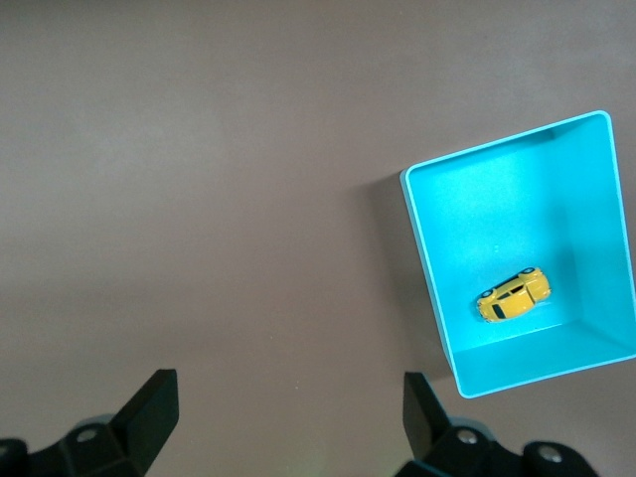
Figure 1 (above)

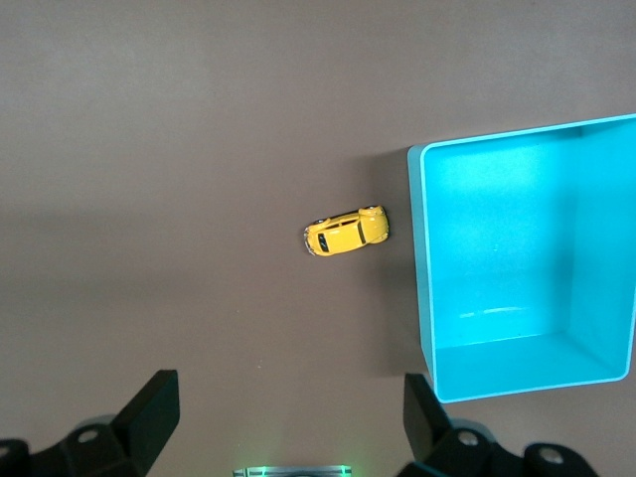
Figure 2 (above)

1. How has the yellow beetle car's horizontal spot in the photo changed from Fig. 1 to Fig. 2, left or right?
left
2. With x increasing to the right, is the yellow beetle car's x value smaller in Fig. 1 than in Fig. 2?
no
